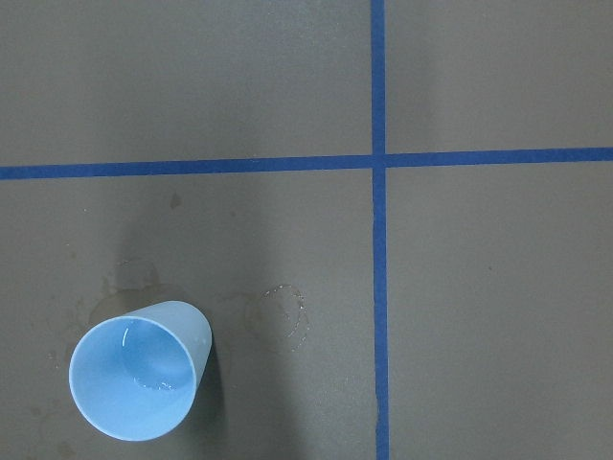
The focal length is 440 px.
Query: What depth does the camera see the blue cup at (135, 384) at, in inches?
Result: around 12.4 in
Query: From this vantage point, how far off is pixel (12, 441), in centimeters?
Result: around 35.8 cm
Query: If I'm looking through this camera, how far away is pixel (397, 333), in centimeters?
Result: around 34.0 cm
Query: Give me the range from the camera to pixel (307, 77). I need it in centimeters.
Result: around 32.6 cm
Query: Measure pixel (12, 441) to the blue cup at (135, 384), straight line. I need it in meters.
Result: around 0.140 m
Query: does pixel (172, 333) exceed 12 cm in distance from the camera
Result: yes
